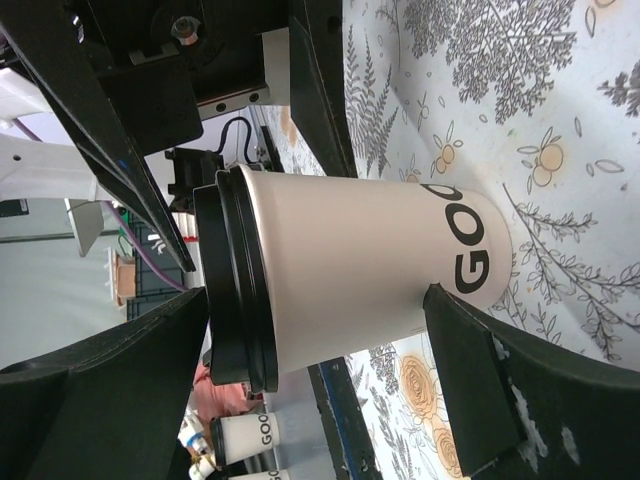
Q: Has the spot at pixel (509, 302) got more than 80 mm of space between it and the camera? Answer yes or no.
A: yes
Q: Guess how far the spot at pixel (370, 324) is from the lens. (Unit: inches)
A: Close to 5.6 in.
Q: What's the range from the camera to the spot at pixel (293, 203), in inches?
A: The camera is 5.2 in from the spot at pixel (293, 203).
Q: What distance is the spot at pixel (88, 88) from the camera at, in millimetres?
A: The depth is 146 mm.
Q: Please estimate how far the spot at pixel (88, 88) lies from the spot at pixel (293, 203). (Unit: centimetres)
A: Roughly 9.1 cm in a straight line.
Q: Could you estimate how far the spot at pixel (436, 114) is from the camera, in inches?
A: Approximately 8.2 in.
